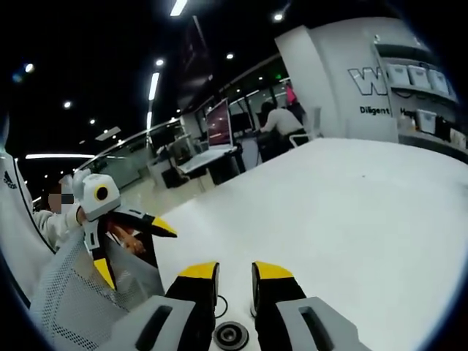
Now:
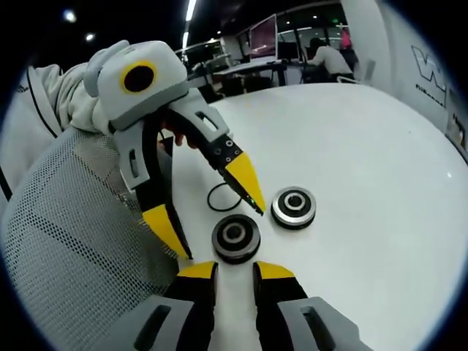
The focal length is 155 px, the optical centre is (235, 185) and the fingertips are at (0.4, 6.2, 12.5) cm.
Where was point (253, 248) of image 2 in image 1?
[244, 341]
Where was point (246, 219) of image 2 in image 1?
[236, 325]
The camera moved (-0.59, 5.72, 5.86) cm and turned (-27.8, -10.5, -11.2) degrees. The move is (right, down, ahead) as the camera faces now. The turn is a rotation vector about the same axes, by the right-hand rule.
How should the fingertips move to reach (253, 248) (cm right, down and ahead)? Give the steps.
Same point in image 1: (244, 341)
Lens distortion: too large to triangulate
Depth ≈ 11.8 cm
Right of the camera ≈ 1.4 cm
Down from the camera ≈ 5.1 cm
Offset = (right, down, depth) − fingertips = (1.4, 5.1, 11.8) − (0.4, 6.2, 12.5) = (1.0, -1.1, -0.7) cm
Is that point where the fingertips would close? maybe
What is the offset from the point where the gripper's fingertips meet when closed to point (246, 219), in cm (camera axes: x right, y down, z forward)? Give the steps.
Same point in image 1: (236, 325)
Lens distortion: too large to triangulate
Depth ≈ 13.5 cm
Right of the camera = (x − centre x) × depth / focal length = (246 − 235) × 13.5 / 155 = 1.0 cm
Down from the camera = (y − centre y) × depth / focal length = (219 − 185) × 13.5 / 155 = 3.0 cm
Offset = (right, down, depth) − fingertips = (1.0, 3.0, 13.5) − (0.4, 6.2, 12.5) = (0.6, -3.2, 1.0) cm
Is that point where the fingertips would close? no
